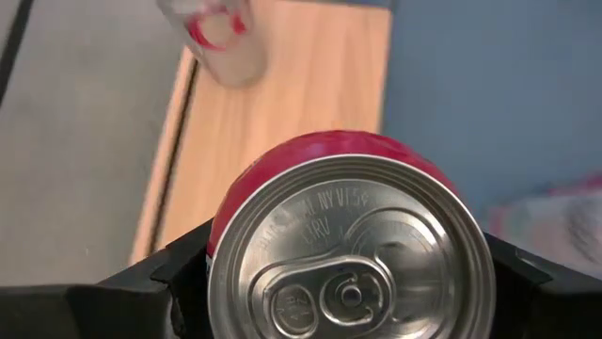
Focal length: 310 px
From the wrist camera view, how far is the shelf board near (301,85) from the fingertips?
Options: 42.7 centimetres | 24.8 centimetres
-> 24.8 centimetres
